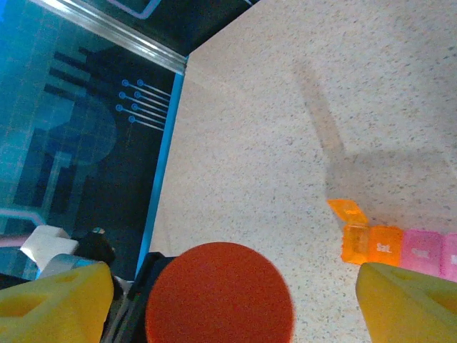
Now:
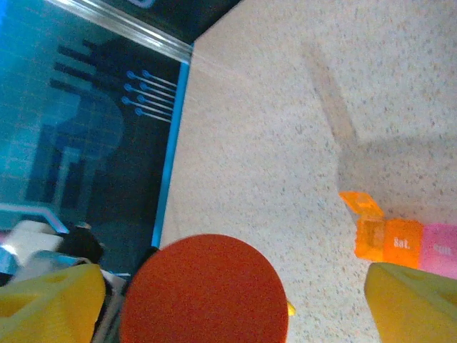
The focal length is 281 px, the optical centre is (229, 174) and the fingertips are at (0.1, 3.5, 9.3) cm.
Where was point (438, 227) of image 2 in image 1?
[417, 233]
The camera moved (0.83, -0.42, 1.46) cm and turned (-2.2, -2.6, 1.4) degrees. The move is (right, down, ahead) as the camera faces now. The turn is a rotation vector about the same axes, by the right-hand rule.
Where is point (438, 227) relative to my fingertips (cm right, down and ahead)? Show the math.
Same point in image 1: (417, 233)
Lens distortion: small
Without the rotation = (417, 233) rotated by (2.2, 2.6, -1.4) degrees = (436, 219)
Disparity in y = 219 − 227 = -8 px, too small to triangulate
Depth by eye ≈ 21.4 cm
Right of the camera ≈ 16.2 cm
Down from the camera ≈ 4.1 cm
Offset = (right, down, depth) − fingertips = (16.2, 4.1, 21.4) − (0.1, 3.5, 9.3) = (16.1, 0.6, 12.1) cm
Is that point where the fingertips would close? no
